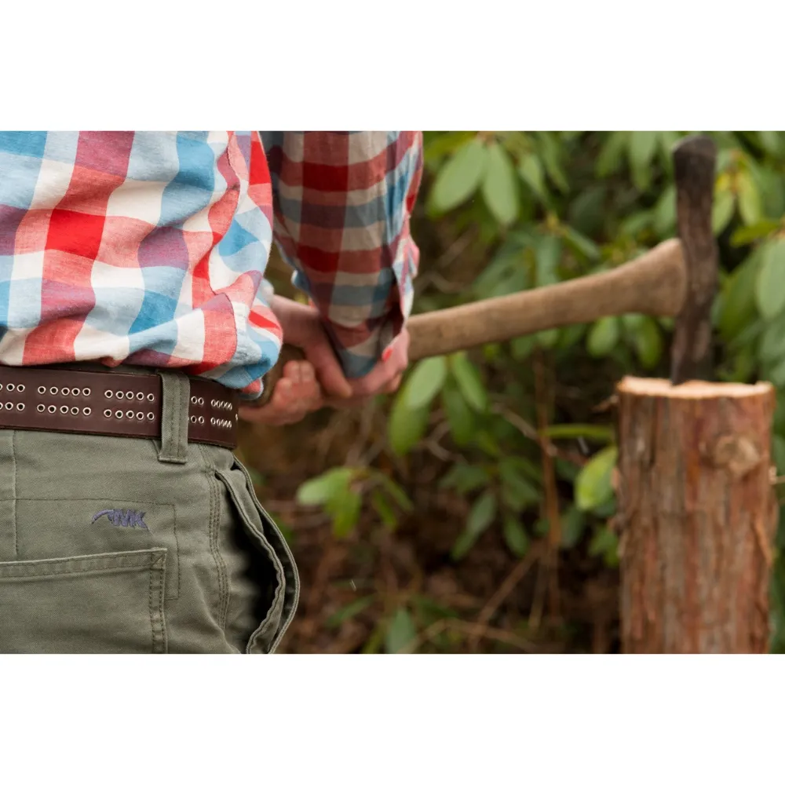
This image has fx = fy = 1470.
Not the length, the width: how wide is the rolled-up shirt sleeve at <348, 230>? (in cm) 13.0cm
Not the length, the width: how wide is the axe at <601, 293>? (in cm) 16.8cm
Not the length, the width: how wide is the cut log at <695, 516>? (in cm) 19.6cm
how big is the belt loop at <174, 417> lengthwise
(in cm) 7.4cm
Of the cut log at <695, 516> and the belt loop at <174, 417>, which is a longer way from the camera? The cut log
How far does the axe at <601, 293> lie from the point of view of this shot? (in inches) 72.5in
